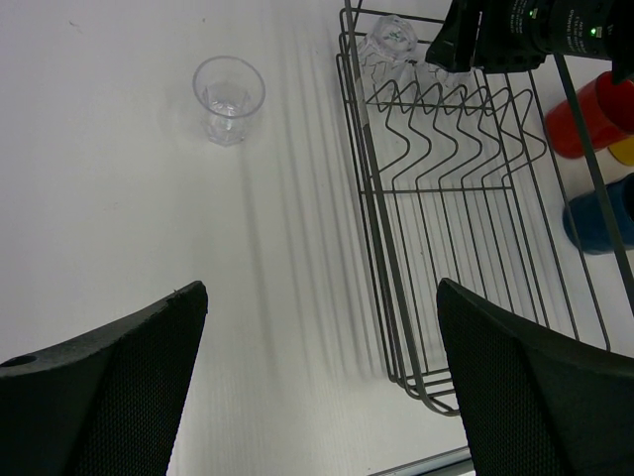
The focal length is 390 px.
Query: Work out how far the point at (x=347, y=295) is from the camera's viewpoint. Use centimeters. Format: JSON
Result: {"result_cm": 40.0}
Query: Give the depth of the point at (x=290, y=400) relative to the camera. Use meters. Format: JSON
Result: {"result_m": 0.359}
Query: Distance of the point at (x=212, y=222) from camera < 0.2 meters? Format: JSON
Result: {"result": false}
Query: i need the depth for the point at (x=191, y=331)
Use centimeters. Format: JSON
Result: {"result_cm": 13.3}
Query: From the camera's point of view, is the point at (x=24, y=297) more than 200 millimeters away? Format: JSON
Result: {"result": true}
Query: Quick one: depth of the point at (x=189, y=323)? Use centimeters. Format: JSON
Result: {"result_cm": 13.1}
